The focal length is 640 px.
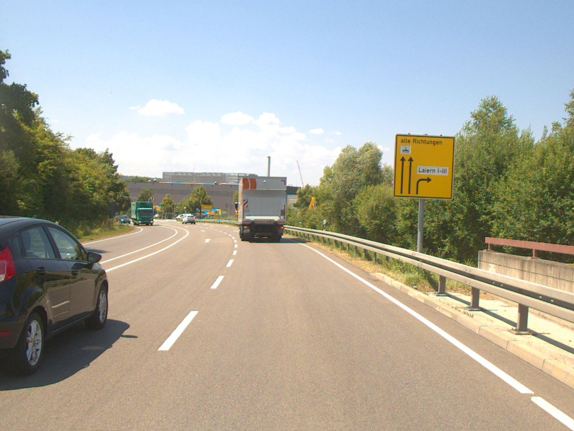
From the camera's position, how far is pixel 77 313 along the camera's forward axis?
299 inches

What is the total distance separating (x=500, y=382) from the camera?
592cm

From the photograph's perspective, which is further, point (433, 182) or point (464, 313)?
point (433, 182)

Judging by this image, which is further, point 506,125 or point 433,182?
point 506,125

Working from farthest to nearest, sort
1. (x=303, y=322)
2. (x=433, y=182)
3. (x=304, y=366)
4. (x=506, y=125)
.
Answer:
(x=506, y=125) > (x=433, y=182) > (x=303, y=322) > (x=304, y=366)

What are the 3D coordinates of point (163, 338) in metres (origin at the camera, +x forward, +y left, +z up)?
(8.04, 1.55, -1.47)

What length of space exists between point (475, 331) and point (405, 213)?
127 ft

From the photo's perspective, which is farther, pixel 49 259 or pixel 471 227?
pixel 471 227

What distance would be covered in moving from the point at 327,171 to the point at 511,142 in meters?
39.8

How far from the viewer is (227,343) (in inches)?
305

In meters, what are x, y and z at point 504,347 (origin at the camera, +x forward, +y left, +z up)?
(7.53, -2.59, -1.50)

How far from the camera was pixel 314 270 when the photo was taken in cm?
1818

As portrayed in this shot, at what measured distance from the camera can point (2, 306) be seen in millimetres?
5482

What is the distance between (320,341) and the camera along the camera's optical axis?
7.95m

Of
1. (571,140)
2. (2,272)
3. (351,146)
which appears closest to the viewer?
(2,272)

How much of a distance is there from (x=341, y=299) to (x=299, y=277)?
4.39 m

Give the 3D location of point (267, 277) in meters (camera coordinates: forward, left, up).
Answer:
(16.09, 0.49, -1.49)

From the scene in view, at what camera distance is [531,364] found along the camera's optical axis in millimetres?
6642

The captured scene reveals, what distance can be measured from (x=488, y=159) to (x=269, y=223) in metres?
12.4

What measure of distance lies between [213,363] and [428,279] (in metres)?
8.05

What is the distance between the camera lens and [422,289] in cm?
1353

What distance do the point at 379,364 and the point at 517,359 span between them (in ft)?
5.16

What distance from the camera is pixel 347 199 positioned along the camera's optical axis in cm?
6842
